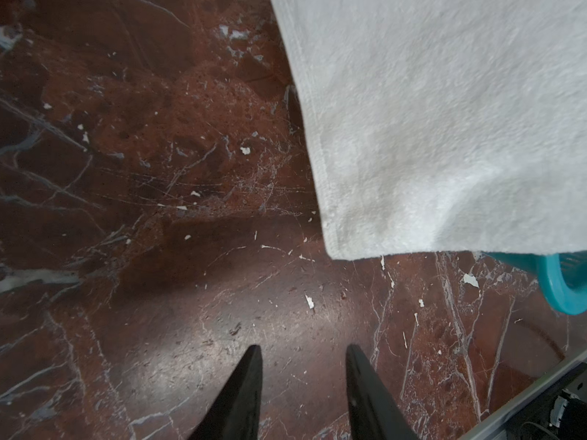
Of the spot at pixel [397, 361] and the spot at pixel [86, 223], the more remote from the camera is the spot at pixel [397, 361].
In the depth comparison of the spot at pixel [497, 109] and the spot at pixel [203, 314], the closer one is the spot at pixel [497, 109].
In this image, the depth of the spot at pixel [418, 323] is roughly 0.229 m.
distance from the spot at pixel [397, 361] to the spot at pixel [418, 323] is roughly 0.037 m
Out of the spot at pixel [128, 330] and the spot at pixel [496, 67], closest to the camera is the spot at pixel [496, 67].
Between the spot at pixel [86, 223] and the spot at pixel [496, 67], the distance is 0.227 m.
